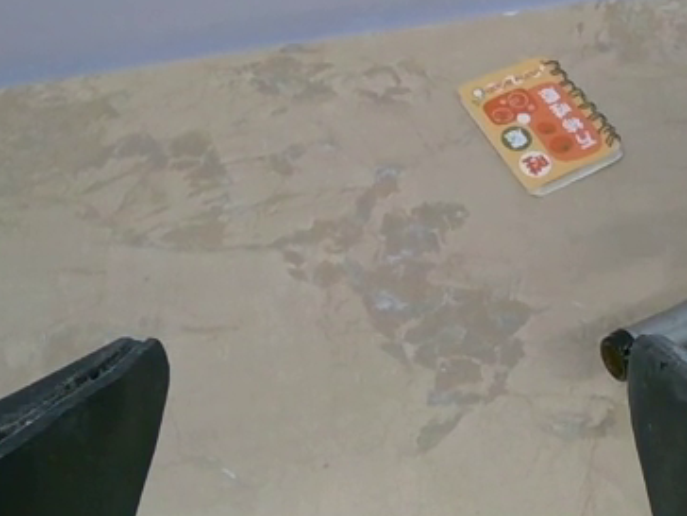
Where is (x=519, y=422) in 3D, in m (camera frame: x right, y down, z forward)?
(0.105, 0.096, 0.474)

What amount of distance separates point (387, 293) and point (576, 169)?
0.539 ft

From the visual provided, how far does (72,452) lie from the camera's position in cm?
11.6

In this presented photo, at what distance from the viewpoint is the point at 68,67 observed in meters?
0.627

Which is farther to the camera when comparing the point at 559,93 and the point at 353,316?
the point at 559,93

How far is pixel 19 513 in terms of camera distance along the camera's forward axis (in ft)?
0.338

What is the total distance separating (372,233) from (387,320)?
0.065m

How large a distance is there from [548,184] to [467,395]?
6.54 inches

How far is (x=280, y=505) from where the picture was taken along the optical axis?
456 millimetres

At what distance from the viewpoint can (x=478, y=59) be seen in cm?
62.4

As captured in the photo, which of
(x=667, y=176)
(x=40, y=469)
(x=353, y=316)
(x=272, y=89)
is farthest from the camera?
(x=272, y=89)

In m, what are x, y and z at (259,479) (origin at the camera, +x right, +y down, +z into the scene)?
(-0.045, 0.122, 0.464)

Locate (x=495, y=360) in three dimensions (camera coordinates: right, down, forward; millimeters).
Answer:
(94, 62, 494)

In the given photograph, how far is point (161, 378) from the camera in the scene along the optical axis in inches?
5.98

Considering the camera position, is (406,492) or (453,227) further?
(453,227)

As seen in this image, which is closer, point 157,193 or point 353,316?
point 353,316

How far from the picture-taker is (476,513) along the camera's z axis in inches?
17.67

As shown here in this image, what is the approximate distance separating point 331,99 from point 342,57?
44mm

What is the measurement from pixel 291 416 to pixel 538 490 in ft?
0.483

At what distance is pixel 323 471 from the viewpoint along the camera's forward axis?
46.5 centimetres

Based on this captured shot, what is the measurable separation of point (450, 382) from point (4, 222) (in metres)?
0.311

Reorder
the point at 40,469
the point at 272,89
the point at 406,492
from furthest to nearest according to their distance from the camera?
the point at 272,89, the point at 406,492, the point at 40,469

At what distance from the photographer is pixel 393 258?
1.754ft
